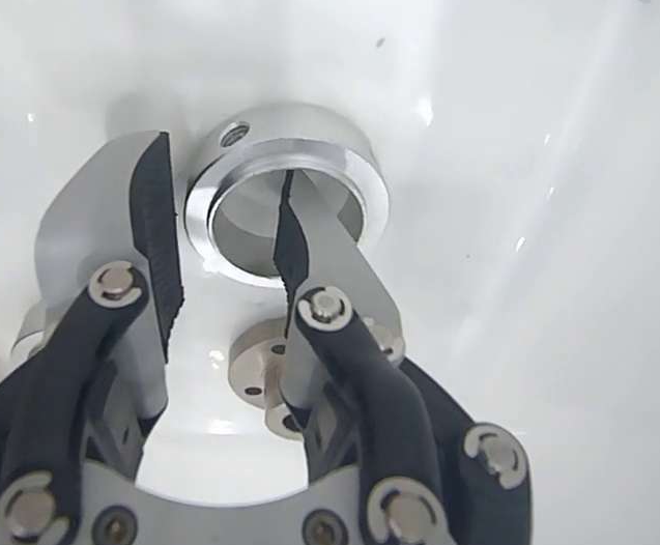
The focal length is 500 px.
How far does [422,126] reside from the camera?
12.3 centimetres

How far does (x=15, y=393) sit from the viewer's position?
0.248 ft

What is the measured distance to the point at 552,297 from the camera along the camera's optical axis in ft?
0.582

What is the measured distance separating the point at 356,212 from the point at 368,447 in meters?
0.067

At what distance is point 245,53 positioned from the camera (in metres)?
0.100

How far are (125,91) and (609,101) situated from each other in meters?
0.112

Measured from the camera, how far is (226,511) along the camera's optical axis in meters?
0.065

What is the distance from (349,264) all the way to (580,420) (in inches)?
7.75

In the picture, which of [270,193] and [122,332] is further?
[270,193]

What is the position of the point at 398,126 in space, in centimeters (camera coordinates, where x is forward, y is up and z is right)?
(12.1, 3.5, 1.7)

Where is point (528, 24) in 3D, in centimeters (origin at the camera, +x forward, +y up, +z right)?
(10.6, 5.2, 4.2)

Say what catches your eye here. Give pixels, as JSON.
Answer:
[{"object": "silver metal ring", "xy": [299, 152]}]

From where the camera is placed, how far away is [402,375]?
0.087 meters

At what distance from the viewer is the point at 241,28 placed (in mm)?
96

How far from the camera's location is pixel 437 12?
0.333 feet

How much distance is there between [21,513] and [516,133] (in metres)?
0.125

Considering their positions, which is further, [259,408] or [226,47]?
[259,408]

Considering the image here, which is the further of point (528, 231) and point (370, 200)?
point (528, 231)
